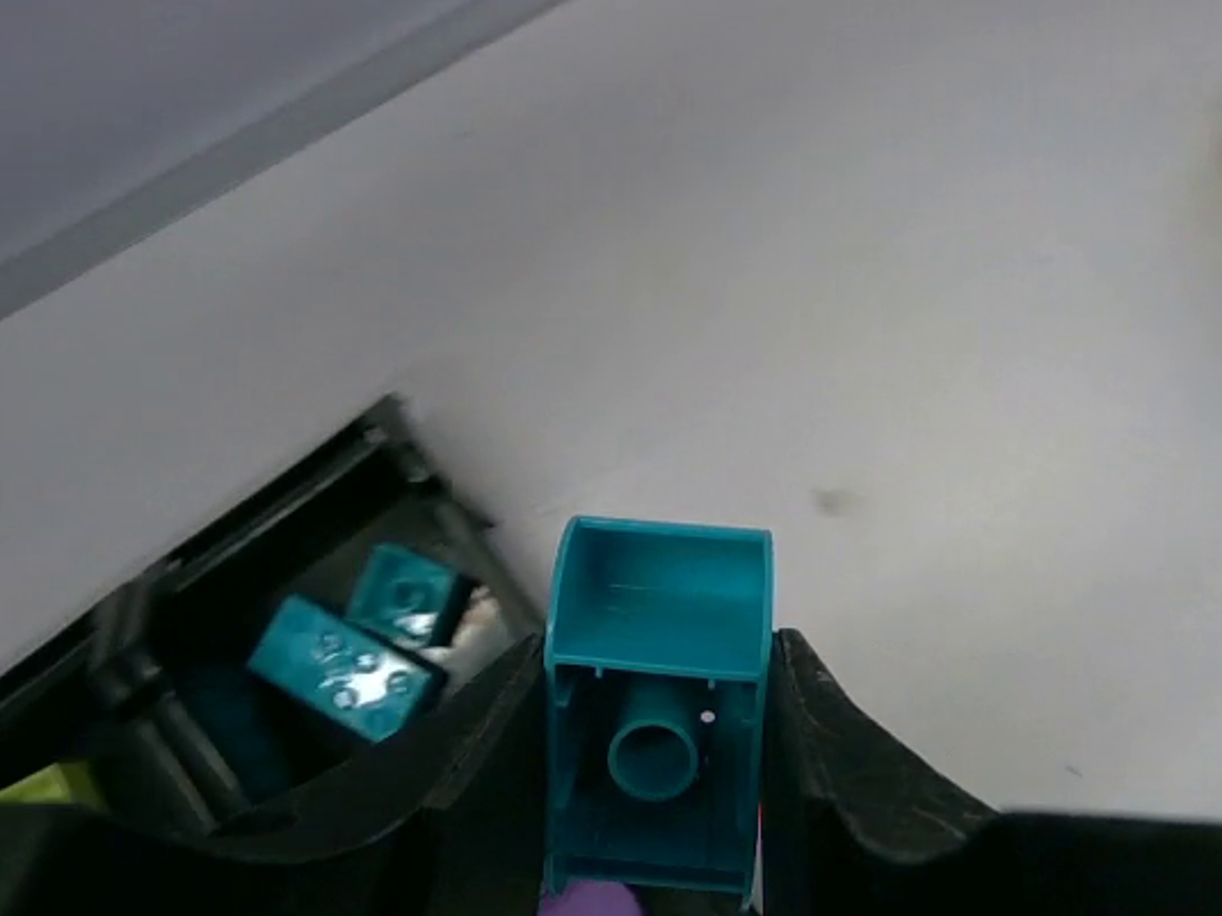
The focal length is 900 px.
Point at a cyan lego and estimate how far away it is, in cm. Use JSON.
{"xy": [316, 656], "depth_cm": 34.1}
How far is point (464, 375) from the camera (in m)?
0.38
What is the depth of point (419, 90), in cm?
39.3
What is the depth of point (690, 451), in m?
0.38
